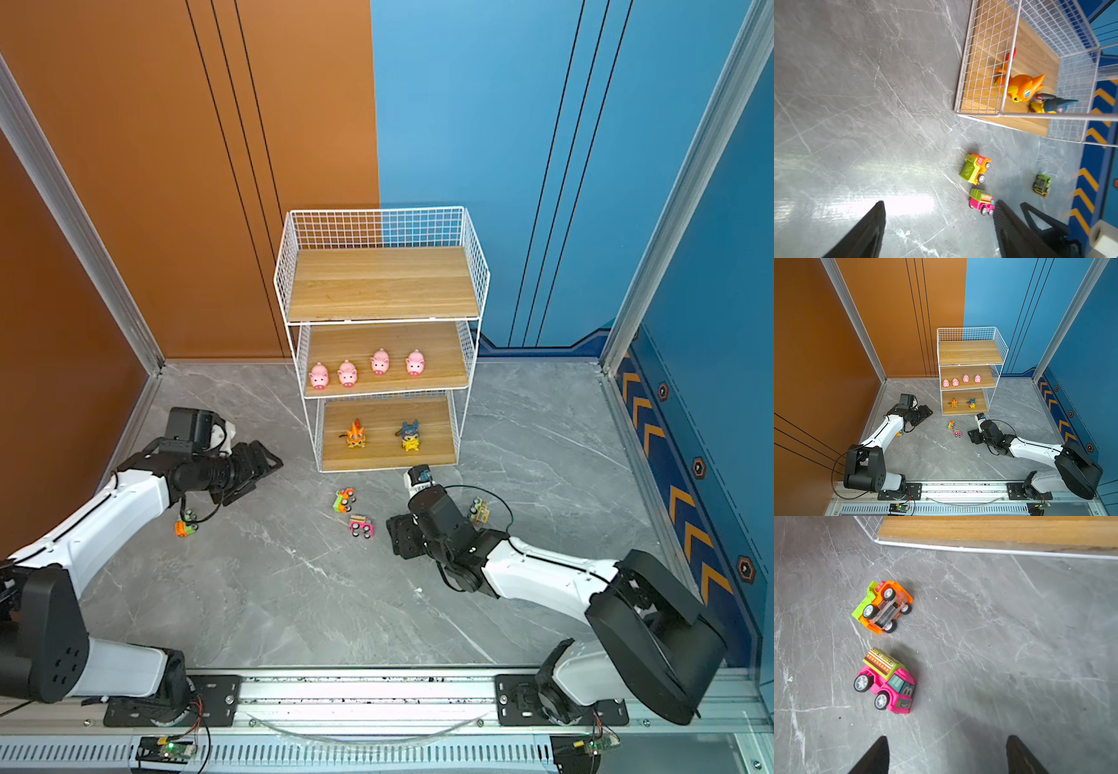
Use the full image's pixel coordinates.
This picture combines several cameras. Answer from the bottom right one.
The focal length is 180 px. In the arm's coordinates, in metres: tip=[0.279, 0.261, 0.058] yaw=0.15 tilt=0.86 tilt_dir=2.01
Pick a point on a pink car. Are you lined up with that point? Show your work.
Pink car: at (887, 683)
Going straight down, the gripper lands at: (964, 734)
Gap right in the picture: about -0.050 m
Gap up in the picture: about 0.034 m
Picture right, in the arm's axes = (cos(yaw), sin(yaw)) = (cos(0.15), sin(0.15)) = (0.989, 0.149)
Picture up, in the arm's axes = (-sin(yaw), cos(yaw)) = (-0.149, 0.989)
Move = gap right * picture right + gap up * picture up = -0.050 * (0.989, 0.149) + 0.034 * (-0.149, 0.989) = (-0.055, 0.026) m
Goal = tip + move = (0.279, 0.261) + (-0.055, 0.026) = (0.224, 0.287) m
Length of the move = sqrt((-0.055)^2 + 0.026^2) = 0.061 m
Lined up (within 0.02 m)? 0.061 >= 0.02, so no
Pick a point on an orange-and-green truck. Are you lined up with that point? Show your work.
Orange-and-green truck: at (883, 607)
Going straight down, the gripper lands at: (964, 734)
Gap right in the picture: about -0.065 m
Gap up in the picture: about 0.097 m
Picture right, in the arm's axes = (cos(yaw), sin(yaw)) = (cos(0.15), sin(0.15)) = (0.989, 0.149)
Picture up, in the arm's axes = (-sin(yaw), cos(yaw)) = (-0.149, 0.989)
Move = gap right * picture right + gap up * picture up = -0.065 * (0.989, 0.149) + 0.097 * (-0.149, 0.989) = (-0.079, 0.086) m
Goal = tip + move = (0.279, 0.261) + (-0.079, 0.086) = (0.200, 0.347) m
Length of the move = sqrt((-0.079)^2 + 0.086^2) = 0.117 m
Lined up (within 0.02 m)? 0.117 >= 0.02, so no
